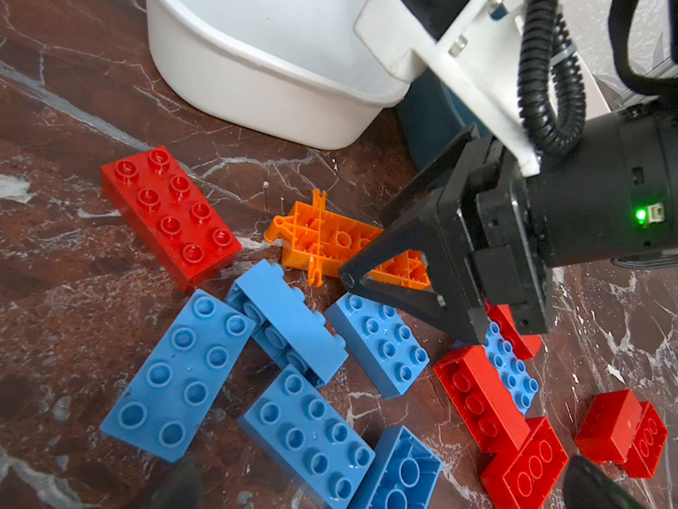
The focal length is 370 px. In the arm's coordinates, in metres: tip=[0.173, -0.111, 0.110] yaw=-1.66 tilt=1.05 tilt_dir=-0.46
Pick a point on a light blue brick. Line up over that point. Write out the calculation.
Light blue brick: pixel (293, 423)
Where the gripper would land: (259, 479)
Gap right in the image ≈ 0.008 m
Gap up in the image ≈ 0.022 m
Image right, in the arm's axes = (cos(yaw), sin(yaw)) = (cos(-1.66), sin(-1.66)) = (-0.089, -0.996)
Image up, in the arm's axes = (-sin(yaw), cos(yaw)) = (0.996, -0.089)
Move = gap right * image right + gap up * image up = 0.008 * (-0.089, -0.996) + 0.022 * (0.996, -0.089) = (0.021, -0.010) m
Goal = tip + move = (0.173, -0.111) + (0.021, -0.010) = (0.194, -0.121) m
Distance to move = sqrt(0.021^2 + (-0.010)^2) = 0.023 m
Lined up already (within 0.02 m)? 0.023 >= 0.02, so no
